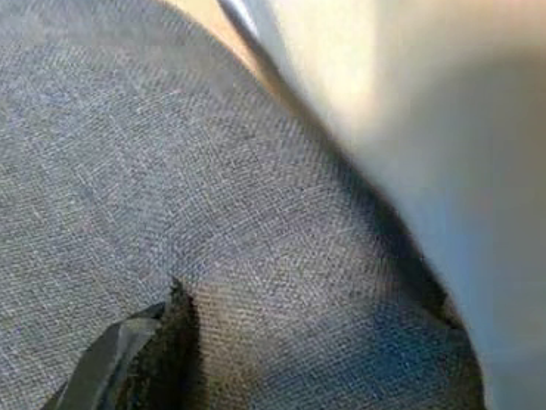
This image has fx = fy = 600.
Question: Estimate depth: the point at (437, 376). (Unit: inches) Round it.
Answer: About 4 inches

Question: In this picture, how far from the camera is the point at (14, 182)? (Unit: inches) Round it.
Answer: About 5 inches

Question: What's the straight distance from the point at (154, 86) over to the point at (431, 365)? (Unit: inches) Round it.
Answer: About 3 inches

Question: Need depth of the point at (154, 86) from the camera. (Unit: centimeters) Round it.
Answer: About 12 centimeters

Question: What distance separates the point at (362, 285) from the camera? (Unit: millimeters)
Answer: About 101 millimeters

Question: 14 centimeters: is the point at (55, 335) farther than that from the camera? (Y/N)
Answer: N

